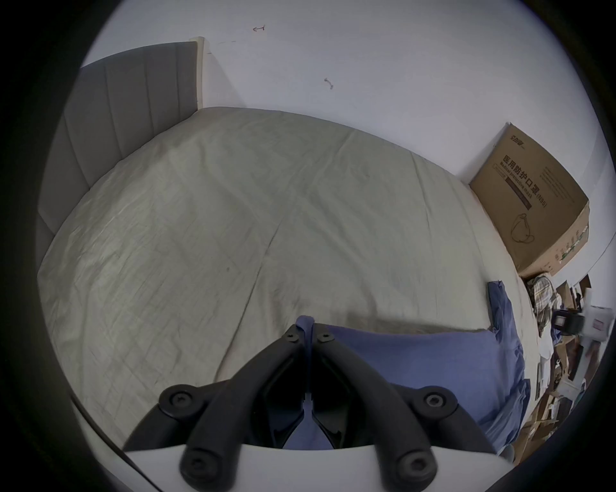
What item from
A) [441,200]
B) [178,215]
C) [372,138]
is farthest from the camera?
[372,138]

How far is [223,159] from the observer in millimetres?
334

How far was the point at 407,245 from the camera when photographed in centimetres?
29.4

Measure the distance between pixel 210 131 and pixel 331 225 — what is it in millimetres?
477

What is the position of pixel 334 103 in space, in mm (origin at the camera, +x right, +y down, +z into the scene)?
(110, -602, 605)

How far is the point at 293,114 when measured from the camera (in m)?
0.629

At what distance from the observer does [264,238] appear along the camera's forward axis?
241 mm

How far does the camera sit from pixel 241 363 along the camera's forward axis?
0.149 m

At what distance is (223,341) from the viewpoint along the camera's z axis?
0.516 ft

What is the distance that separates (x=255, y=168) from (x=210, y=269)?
22.8 cm

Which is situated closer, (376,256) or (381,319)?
(381,319)

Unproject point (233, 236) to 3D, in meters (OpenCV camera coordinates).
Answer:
(-0.101, -0.014, 0.231)

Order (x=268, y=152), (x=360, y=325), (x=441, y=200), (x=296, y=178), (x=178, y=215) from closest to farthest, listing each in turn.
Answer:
(x=360, y=325) < (x=178, y=215) < (x=296, y=178) < (x=268, y=152) < (x=441, y=200)

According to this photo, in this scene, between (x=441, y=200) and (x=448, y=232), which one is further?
(x=441, y=200)

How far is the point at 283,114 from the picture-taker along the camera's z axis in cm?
60.8

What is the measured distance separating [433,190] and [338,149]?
0.332 meters

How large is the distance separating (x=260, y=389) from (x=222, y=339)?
0.136m

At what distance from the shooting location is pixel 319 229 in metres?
0.270

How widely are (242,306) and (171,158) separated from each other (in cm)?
39.2

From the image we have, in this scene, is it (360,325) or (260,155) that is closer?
(360,325)

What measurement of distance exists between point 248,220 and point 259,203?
4.1 cm

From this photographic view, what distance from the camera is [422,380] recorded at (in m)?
0.165

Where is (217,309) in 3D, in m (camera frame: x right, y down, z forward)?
(-0.099, 0.069, 0.174)
